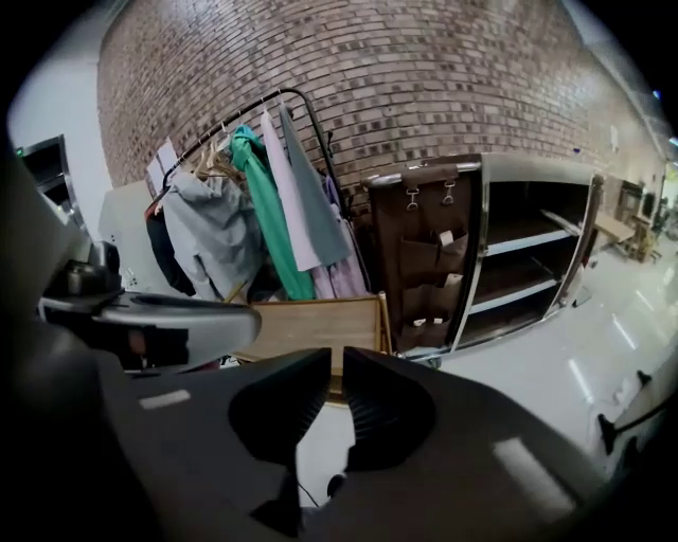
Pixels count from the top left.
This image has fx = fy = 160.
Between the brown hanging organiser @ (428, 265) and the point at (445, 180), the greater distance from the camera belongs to the brown hanging organiser @ (428, 265).
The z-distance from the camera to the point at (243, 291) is 812mm.
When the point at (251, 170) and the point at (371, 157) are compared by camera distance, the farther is the point at (371, 157).
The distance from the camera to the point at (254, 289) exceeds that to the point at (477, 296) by 417mm.
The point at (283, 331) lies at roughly 585mm from the camera.
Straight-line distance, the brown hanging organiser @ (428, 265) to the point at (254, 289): 1061mm.
